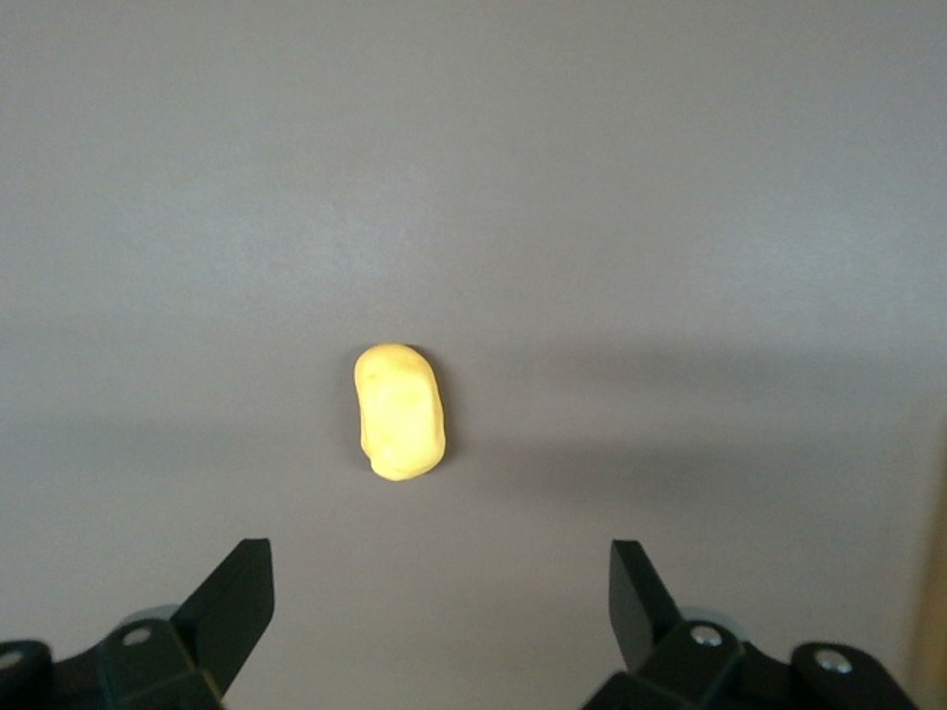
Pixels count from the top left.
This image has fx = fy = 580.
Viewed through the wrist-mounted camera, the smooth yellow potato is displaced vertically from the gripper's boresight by 0.029 metres up.
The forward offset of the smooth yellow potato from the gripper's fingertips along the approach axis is 0.204 metres.
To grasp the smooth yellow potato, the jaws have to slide left.
